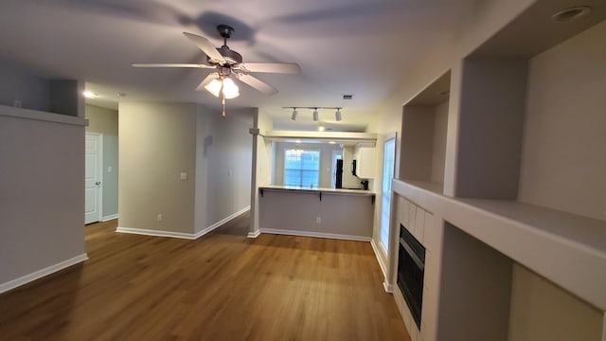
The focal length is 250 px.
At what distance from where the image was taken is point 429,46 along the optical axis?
2012 mm

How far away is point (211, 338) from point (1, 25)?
2.99 m

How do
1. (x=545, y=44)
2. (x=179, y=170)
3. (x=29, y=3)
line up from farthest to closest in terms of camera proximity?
(x=179, y=170) → (x=29, y=3) → (x=545, y=44)

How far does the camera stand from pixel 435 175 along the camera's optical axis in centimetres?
251

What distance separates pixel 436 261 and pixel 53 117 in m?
4.39

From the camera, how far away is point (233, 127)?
5.96 meters

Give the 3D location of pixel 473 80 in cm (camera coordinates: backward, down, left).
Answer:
(-141, -50, -96)

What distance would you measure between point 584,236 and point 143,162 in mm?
5420

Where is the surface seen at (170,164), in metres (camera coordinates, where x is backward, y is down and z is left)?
(-4.57, -0.11, 2.40)

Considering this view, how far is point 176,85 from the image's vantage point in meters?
3.45

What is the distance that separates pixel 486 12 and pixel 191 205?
4.65 meters

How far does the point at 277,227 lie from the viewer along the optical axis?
5098 millimetres

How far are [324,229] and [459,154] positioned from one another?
3.82 m

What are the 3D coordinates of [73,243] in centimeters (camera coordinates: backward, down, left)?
(-343, 100, 313)

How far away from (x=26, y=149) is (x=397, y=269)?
4.44 meters

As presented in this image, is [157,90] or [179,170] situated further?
[179,170]

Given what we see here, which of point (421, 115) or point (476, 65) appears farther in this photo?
point (421, 115)

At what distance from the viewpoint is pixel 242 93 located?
3750 millimetres

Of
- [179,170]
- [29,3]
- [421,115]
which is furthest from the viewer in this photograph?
[179,170]

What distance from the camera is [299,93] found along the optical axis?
3580 mm

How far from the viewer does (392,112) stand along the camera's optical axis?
11.1ft

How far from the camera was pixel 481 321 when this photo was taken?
1.48 meters

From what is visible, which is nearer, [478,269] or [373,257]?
[478,269]
